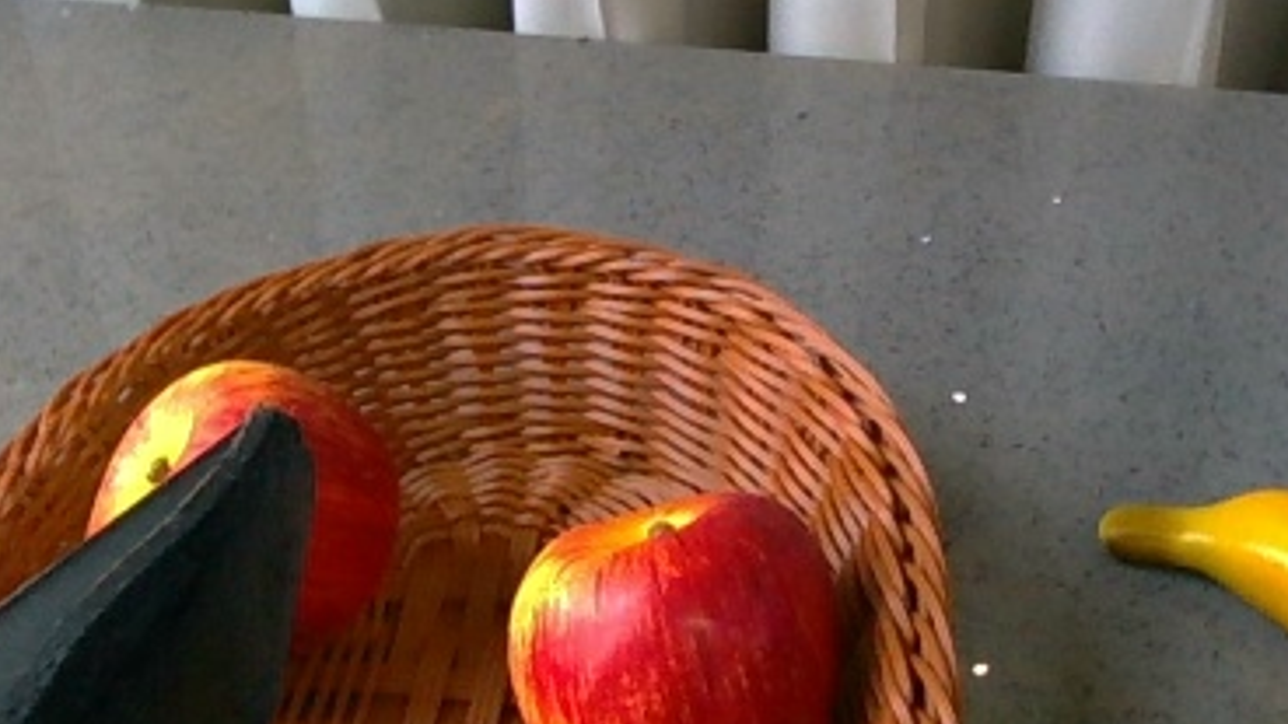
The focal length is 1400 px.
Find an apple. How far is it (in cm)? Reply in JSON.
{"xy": [673, 638], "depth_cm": 28.2}
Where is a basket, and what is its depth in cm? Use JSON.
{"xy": [554, 375], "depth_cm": 43.4}
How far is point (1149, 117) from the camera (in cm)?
65.1
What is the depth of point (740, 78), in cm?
67.8
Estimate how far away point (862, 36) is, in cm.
68.4
